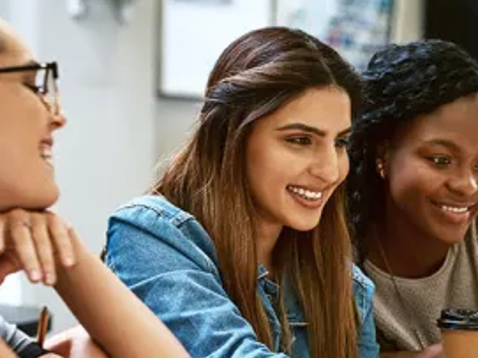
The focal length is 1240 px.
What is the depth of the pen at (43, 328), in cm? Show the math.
Opposite edges: (47, 306), (40, 345)
Actual size across the view ≈ 4.9 cm
Size in the image = sqrt((47 - 40)^2 + (345 - 306)^2) = 40 px
Depth = focal length * actual size / size in the image = 1240 * 4.9 / 40 = 151.9 cm
